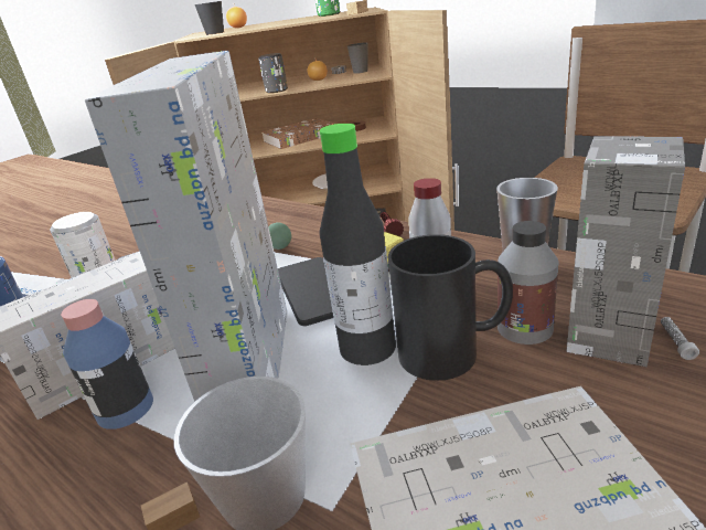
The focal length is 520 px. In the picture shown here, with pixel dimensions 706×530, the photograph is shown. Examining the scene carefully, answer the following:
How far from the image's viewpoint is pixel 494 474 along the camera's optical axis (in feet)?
1.28

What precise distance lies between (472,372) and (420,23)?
1170mm

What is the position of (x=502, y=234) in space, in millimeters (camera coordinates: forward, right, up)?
(613, 178, 36)

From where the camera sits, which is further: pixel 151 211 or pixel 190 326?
pixel 190 326

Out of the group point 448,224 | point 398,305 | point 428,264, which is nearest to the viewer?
point 398,305

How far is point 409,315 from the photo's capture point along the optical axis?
461 millimetres

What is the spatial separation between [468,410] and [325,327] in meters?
0.20

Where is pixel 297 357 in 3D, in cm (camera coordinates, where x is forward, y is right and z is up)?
(54.4, -5.9, -9.7)

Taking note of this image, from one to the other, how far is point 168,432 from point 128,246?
1.554ft

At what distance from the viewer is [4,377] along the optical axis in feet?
1.90

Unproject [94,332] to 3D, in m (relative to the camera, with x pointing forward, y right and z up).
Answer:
(0.449, -0.225, -0.059)

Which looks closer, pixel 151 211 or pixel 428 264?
pixel 151 211

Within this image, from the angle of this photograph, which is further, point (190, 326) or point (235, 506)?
point (190, 326)

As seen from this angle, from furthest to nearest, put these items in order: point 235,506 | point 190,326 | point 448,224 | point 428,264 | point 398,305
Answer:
point 448,224 > point 428,264 > point 398,305 > point 190,326 > point 235,506

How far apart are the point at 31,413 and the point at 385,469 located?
0.37m

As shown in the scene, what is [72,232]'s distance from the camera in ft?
1.92

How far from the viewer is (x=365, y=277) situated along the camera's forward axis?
18.53 inches

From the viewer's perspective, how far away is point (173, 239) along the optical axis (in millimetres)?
361

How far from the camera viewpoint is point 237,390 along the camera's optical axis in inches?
15.76

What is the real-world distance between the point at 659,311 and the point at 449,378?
240 millimetres

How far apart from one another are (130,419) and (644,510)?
429mm

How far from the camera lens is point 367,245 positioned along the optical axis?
45.7cm

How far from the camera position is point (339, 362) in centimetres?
52.7
